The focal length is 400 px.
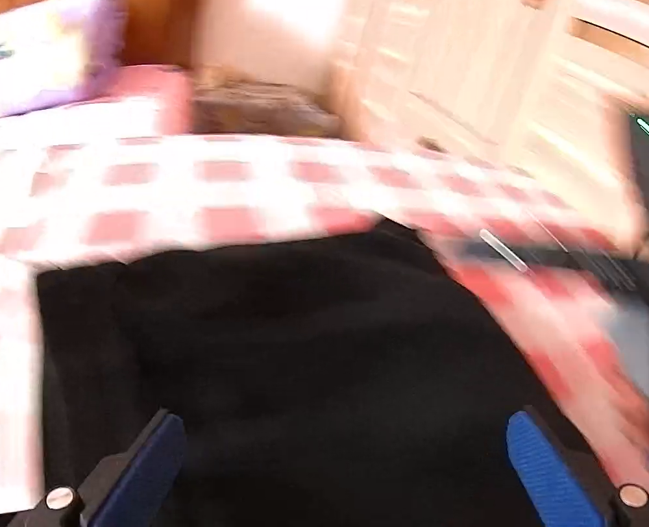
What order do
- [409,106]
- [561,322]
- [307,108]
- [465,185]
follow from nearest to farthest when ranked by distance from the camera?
[561,322] → [465,185] → [409,106] → [307,108]

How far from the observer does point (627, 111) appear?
156 millimetres

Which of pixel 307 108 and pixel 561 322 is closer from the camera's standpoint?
pixel 561 322

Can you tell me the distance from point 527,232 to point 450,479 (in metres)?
0.410

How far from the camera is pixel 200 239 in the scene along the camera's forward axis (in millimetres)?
348

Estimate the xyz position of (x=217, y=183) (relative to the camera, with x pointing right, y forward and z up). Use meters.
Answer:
(-0.119, 0.433, 0.091)

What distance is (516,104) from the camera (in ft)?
2.500

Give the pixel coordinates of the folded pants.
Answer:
(311, 415)

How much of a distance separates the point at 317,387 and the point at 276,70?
5.985 ft

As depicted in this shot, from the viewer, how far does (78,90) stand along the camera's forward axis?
89.8 cm

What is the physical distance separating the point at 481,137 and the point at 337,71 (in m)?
1.036

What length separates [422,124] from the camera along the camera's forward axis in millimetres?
1111

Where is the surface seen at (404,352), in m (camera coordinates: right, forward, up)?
(0.050, 0.243, -0.055)

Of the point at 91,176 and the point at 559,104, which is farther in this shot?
the point at 559,104

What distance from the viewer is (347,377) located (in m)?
0.224

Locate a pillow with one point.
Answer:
(19,58)

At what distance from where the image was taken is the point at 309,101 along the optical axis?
162.0cm

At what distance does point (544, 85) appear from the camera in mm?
677

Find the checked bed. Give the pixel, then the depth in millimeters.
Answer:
(155, 187), 407 millimeters

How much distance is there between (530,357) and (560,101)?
0.599 metres
